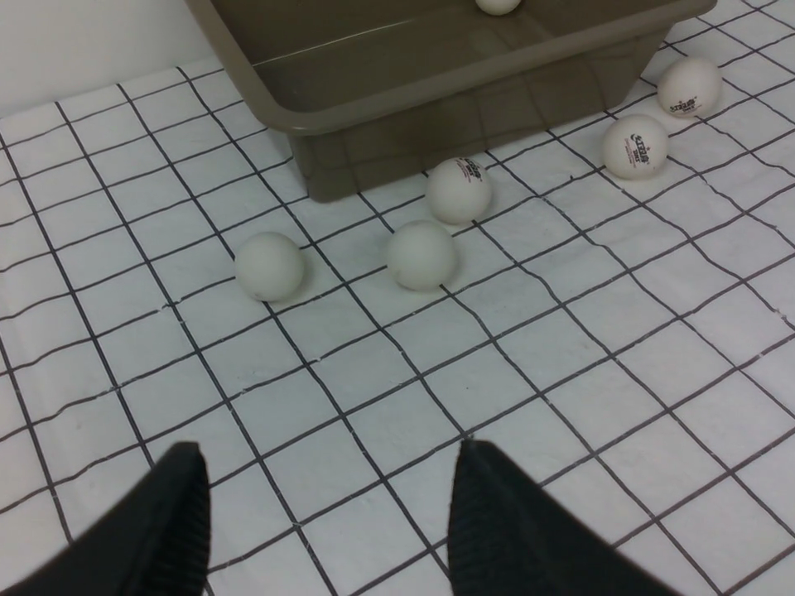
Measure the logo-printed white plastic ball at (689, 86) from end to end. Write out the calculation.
True size ≈ 3.9 cm
Edge pixels: (689, 57), (689, 117)
Apparent size = 117 - 57 = 60 px
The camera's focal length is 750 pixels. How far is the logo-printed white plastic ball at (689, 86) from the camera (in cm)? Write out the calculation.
Distance from the camera = focal length * true size / apparent size = 750 * 3.9 / 60 = 48.8 cm
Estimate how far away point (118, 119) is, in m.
0.555
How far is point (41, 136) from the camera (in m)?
0.546
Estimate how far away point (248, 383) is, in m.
0.404
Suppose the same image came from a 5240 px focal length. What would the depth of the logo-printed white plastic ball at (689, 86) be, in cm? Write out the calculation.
Distance from the camera = focal length * true size / apparent size = 5240 * 3.9 / 60 = 340.6 cm
